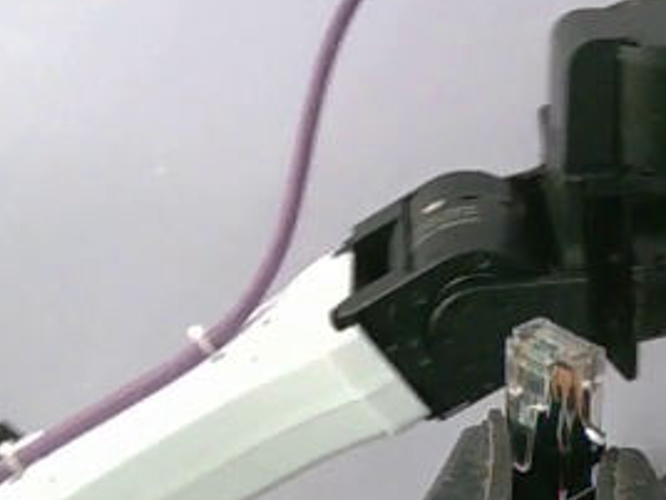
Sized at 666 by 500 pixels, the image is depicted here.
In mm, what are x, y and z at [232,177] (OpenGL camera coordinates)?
(-60, 45, -731)

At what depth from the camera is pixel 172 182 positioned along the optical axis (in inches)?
28.73

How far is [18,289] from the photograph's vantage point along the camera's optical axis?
2.456ft

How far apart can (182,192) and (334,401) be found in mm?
364

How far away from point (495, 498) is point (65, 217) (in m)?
0.643

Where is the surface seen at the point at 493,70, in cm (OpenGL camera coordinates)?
(10.7, 11.8, -72.0)

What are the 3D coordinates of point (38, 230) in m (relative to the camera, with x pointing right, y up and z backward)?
(-0.178, 0.010, -0.736)

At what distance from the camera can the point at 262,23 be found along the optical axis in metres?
0.699

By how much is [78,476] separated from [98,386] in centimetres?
36.2

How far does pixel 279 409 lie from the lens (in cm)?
39.7

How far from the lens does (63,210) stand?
2.404 ft

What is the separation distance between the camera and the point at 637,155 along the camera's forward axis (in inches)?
13.63

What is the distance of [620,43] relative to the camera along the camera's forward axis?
0.338 m

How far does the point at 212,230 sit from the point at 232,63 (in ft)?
0.360

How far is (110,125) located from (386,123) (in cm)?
16.9

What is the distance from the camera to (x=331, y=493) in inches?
32.24

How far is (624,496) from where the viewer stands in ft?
0.371
